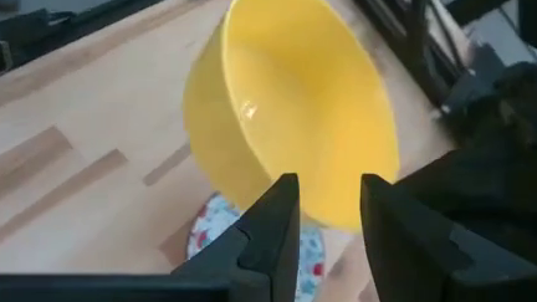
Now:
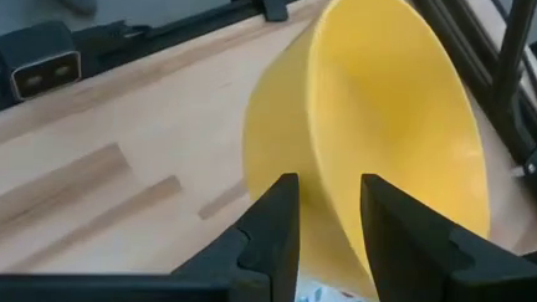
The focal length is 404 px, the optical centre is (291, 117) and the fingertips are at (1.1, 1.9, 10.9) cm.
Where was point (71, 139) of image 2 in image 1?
[9, 127]
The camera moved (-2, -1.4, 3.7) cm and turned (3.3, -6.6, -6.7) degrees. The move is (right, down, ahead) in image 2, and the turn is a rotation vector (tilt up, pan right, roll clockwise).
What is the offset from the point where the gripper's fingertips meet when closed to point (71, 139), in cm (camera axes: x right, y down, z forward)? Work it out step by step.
Same point in image 1: (9, 127)
Lens distortion: small, but the point shifts too little to triangulate reliably
Estimated depth ≈ 29.3 cm
Right of the camera = (x − centre x) × depth ÷ focal length = (71 − 291) × 29.3 ÷ 404 = -16.0 cm
Down from the camera = (y − centre y) × depth ÷ focal length = (139 − 117) × 29.3 ÷ 404 = 1.6 cm
From the fingertips = (right, down, depth) − fingertips = (-16.0, 1.6, 29.3) − (1.1, 1.9, 10.9) = (-17.1, -0.3, 18.4) cm
Between the fingers? no
